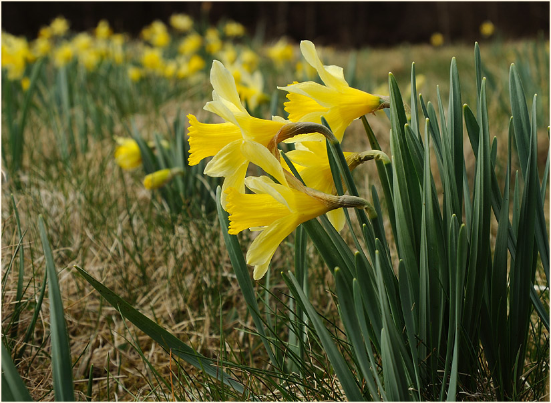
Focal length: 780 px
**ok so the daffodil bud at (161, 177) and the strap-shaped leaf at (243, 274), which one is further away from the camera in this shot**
That's the daffodil bud.

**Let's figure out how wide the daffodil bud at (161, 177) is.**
Just about 0.015 meters.

